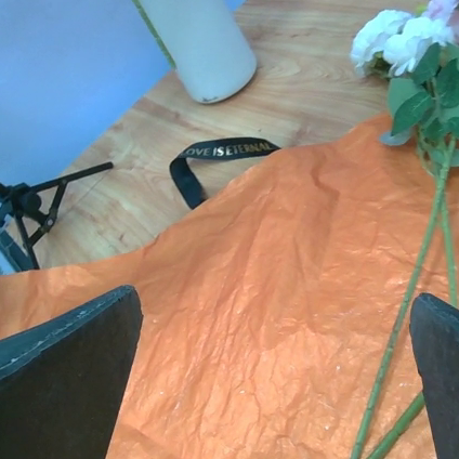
Input: Measure how far the black strap at pixel 224,149 is from the gripper's fingertips.
Output: 392 mm
